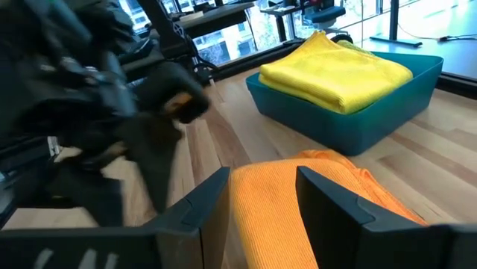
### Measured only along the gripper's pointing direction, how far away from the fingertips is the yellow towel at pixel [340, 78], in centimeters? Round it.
24 cm.

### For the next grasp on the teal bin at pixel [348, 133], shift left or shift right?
Right.

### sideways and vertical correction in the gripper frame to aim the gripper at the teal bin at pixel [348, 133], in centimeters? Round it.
Right by 11 cm, down by 4 cm.

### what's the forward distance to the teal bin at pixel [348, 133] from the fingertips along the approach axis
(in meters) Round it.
0.17 m.

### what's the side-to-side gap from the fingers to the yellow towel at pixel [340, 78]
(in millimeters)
Right by 118 mm.

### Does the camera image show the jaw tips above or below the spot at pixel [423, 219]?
Above.

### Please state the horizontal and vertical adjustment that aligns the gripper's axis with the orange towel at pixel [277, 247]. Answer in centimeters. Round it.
Right by 2 cm, down by 12 cm.

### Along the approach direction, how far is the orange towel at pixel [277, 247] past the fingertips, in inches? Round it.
3 in.

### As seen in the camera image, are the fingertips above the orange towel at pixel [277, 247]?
Yes.

